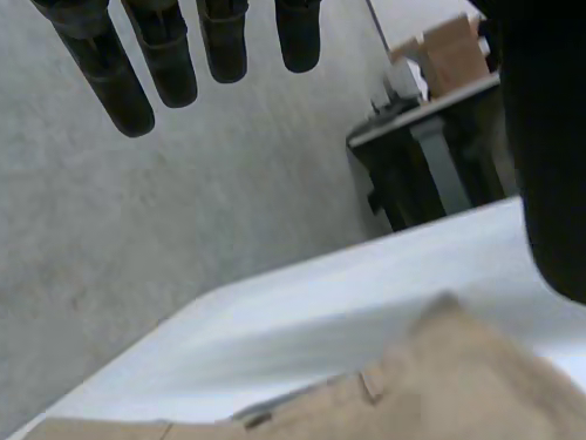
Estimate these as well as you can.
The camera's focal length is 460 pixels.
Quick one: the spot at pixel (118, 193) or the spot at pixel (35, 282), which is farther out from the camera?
The spot at pixel (118, 193).
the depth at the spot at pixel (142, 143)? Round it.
88 cm.
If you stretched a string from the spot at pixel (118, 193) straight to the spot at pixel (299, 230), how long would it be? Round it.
55 cm.
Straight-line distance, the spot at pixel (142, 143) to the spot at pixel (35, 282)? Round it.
34 cm.
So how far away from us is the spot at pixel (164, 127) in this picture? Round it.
94 cm.
